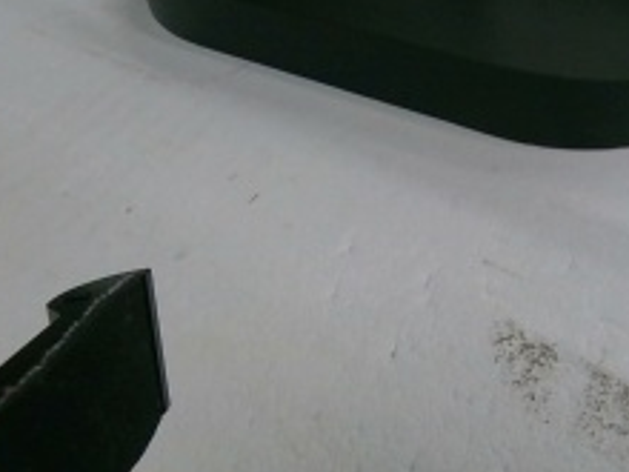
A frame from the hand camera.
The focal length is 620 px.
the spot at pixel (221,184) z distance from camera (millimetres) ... 228
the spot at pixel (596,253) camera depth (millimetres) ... 183
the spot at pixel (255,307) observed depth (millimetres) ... 189
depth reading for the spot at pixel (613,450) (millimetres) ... 143
